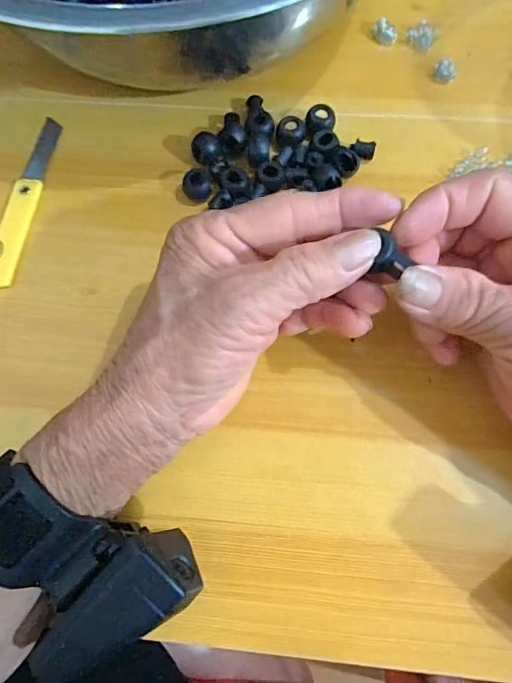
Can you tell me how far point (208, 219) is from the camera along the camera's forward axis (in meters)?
0.17

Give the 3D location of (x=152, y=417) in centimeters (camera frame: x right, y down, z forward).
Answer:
(-3.9, 2.9, 16.0)

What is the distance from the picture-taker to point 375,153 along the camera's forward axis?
0.26m

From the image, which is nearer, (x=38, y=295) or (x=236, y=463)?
(x=236, y=463)

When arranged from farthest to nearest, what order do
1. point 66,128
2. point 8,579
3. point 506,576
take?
1. point 66,128
2. point 506,576
3. point 8,579

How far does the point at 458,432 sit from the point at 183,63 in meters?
0.26

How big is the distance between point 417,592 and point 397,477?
5.2 cm

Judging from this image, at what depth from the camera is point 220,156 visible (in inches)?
9.95

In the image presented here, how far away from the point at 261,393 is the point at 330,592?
100mm

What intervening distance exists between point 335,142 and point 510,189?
117 millimetres

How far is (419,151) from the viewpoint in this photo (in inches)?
10.22

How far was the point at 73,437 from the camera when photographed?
0.16 m

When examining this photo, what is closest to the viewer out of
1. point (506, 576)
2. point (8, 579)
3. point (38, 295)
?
point (8, 579)

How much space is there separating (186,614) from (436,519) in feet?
0.41

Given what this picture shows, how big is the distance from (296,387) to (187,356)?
8.8 centimetres

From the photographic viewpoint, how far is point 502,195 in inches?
6.58

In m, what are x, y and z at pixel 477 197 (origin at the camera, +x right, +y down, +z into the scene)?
(0.086, -0.056, 0.169)

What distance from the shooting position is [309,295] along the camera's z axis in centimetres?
16.1

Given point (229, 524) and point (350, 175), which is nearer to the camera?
point (229, 524)

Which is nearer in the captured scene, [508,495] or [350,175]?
[508,495]

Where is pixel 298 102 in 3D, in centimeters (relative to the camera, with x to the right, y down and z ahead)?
(2.7, -14.9, 27.5)

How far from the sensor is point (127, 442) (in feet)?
0.53

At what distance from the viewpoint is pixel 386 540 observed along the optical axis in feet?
0.66
